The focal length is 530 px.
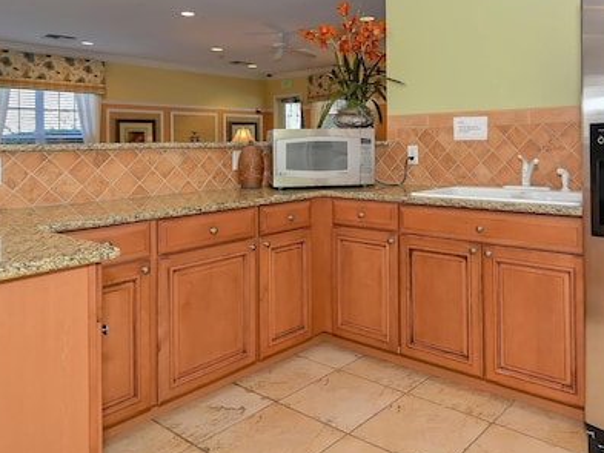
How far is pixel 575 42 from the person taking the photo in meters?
2.34

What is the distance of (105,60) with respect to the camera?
8.44 metres

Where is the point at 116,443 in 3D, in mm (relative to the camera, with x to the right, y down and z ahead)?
(-670, 788, 2052)

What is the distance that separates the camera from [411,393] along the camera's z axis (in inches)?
91.2

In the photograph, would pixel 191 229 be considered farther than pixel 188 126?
No

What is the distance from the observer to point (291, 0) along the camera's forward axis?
5044 millimetres

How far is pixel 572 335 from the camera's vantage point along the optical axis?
193 cm

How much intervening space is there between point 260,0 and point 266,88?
214 inches

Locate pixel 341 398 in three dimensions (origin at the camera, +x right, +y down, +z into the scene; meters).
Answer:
(0.18, 0.74, 2.31)

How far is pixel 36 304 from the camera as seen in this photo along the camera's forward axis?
4.15 ft

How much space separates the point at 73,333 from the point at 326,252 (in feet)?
5.13

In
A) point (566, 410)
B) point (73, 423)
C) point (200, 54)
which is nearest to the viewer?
point (73, 423)

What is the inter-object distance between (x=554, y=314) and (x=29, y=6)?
5714mm

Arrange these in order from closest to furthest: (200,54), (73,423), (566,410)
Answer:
(73,423), (566,410), (200,54)

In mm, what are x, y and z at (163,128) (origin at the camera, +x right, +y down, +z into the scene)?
(-2322, -1680, 9294)

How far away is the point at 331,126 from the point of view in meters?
3.05

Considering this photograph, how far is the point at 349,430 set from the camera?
2056mm

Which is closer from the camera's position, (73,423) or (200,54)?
(73,423)

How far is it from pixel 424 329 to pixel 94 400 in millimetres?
1483

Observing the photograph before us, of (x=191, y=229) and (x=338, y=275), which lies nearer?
(x=191, y=229)

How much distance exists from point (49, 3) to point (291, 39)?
8.99 ft

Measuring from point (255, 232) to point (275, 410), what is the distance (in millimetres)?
765

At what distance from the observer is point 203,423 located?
7.11 ft
